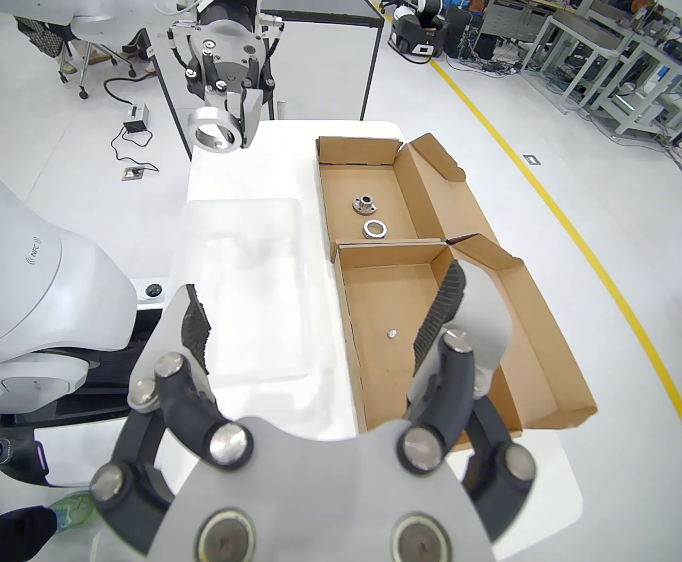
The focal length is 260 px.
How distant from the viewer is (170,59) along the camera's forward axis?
0.802m

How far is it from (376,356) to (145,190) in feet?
5.698

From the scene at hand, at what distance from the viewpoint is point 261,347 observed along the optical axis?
41.7cm

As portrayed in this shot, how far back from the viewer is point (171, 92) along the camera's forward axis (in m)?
0.896

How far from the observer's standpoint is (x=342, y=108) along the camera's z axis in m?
1.003

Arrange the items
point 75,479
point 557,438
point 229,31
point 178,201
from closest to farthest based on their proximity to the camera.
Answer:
point 229,31 < point 557,438 < point 75,479 < point 178,201

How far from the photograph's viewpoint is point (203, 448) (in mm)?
58

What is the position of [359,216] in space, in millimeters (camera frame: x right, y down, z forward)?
(66, -122, 579)

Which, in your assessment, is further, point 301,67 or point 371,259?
point 301,67

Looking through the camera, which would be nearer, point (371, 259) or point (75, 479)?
point (371, 259)

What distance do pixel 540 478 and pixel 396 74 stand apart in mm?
3379

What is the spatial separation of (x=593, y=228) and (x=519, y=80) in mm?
2460

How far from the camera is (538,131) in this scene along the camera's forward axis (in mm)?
2318

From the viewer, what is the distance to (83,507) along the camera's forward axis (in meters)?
0.448

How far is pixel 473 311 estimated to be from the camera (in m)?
0.079

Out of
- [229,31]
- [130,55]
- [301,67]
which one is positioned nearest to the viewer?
[229,31]

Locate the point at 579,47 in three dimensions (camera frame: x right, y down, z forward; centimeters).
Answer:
(326.9, -292.1, 288.4)

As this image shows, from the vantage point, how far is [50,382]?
37.3cm

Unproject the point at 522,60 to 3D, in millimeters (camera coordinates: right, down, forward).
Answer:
(2686, -2927, 3256)

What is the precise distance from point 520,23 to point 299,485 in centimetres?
476.3

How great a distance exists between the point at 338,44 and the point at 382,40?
3.264 meters

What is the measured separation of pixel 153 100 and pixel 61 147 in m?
0.777

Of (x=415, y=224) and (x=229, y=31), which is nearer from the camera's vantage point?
(x=229, y=31)
